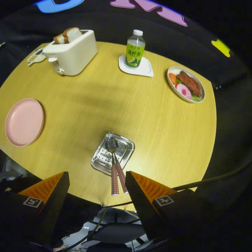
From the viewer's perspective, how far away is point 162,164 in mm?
324

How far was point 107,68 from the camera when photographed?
40.5cm

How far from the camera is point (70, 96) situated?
362 millimetres

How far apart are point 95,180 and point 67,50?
473 mm

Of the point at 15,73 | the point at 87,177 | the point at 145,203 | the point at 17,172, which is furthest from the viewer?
the point at 17,172

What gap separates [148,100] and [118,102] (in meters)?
0.098

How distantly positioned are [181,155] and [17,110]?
2.109 ft

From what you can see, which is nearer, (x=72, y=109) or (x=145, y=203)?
(x=145, y=203)

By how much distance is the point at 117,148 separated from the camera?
0.322m

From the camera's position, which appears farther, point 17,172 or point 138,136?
point 17,172

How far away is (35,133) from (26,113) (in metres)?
0.112

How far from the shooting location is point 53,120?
0.336m

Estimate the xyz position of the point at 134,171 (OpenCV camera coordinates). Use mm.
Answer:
(32, 152, 320)

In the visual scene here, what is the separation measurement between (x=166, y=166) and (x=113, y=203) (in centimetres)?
21.7

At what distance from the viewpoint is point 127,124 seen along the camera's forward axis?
1.144ft

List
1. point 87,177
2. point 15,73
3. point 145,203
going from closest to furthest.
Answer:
point 145,203, point 87,177, point 15,73

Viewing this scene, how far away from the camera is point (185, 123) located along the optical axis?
35.6 centimetres

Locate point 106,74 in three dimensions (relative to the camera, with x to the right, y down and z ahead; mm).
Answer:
(-66, -229, 397)

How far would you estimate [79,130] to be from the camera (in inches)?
13.28

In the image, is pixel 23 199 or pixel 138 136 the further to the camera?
pixel 138 136

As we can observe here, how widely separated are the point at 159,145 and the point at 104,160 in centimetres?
17.1

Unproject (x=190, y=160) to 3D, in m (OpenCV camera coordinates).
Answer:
(0.227, 0.126, 0.329)

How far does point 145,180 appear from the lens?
11.7 centimetres
